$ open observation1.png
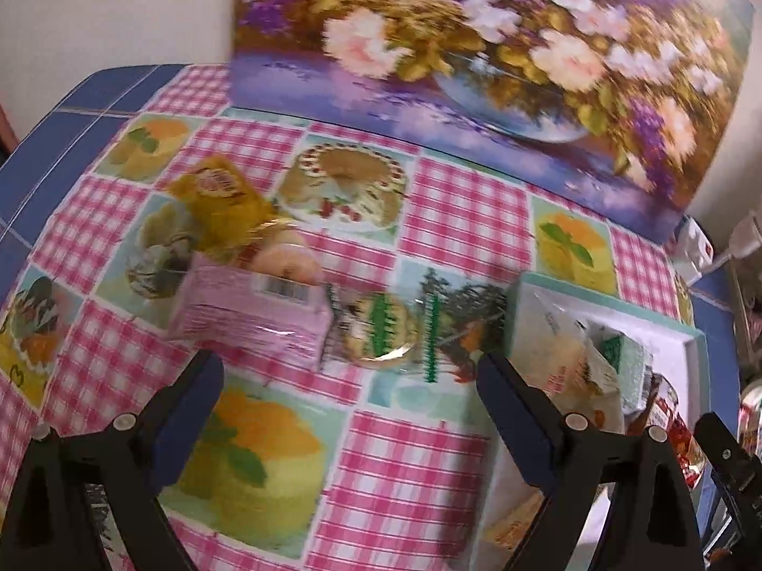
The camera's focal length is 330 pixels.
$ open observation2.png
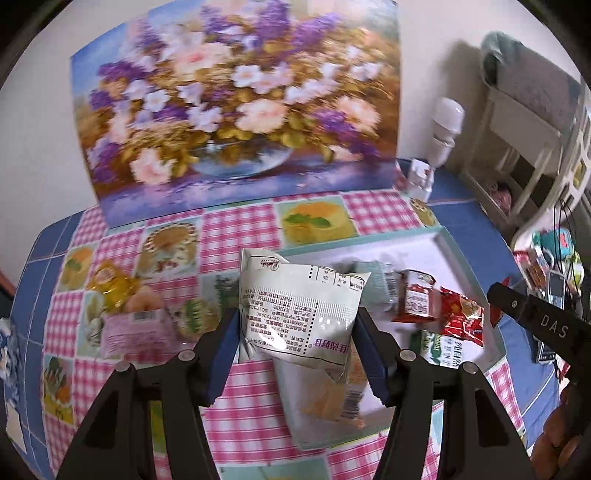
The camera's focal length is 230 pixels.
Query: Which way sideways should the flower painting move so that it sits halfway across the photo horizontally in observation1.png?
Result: Left
